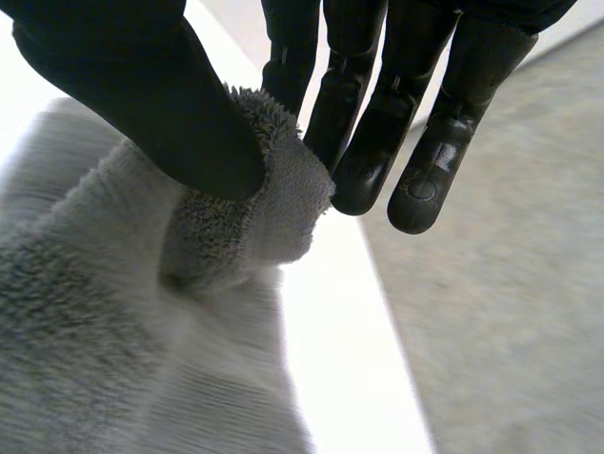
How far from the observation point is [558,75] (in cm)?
69.8

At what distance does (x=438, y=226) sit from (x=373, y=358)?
0.293 metres

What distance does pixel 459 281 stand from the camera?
2.042 ft

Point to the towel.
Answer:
(112, 332)

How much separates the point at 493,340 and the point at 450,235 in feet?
0.628

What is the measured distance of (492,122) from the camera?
729 mm

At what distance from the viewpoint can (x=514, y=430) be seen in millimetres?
494

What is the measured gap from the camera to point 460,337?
0.582 meters

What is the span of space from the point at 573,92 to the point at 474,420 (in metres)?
0.584

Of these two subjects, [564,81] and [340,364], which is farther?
[564,81]

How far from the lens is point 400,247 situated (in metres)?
0.712

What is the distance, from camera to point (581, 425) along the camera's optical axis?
462 mm

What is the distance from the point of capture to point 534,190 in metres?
0.624

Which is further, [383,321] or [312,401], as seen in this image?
[383,321]

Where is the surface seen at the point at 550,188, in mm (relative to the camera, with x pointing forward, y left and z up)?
(613, -407, 63)

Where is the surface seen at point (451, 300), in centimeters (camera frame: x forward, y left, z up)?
(61.6, -24.4, -12.1)

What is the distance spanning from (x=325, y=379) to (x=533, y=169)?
0.516 metres
